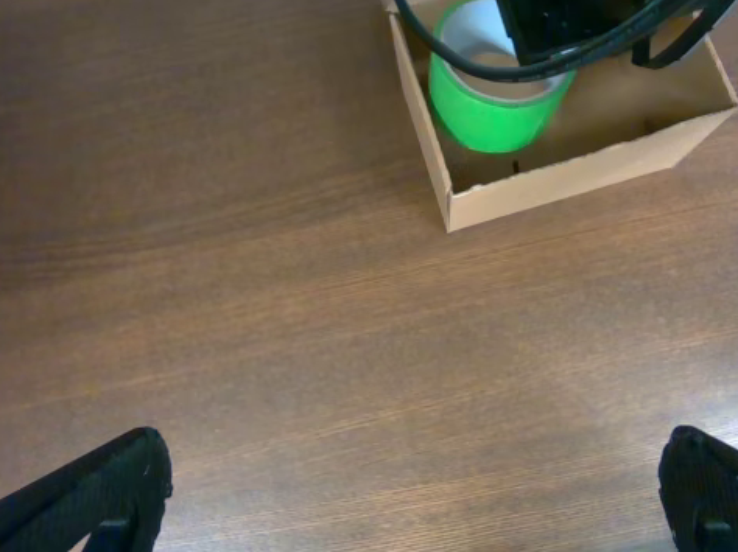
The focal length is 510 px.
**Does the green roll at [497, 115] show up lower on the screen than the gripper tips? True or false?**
False.

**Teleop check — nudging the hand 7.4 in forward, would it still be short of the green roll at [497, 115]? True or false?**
True.

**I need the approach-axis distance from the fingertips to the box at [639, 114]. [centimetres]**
36.8 cm.

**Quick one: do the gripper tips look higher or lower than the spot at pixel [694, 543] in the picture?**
Higher.

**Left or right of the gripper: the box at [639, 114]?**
Right.

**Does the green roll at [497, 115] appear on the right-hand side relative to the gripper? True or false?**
True.

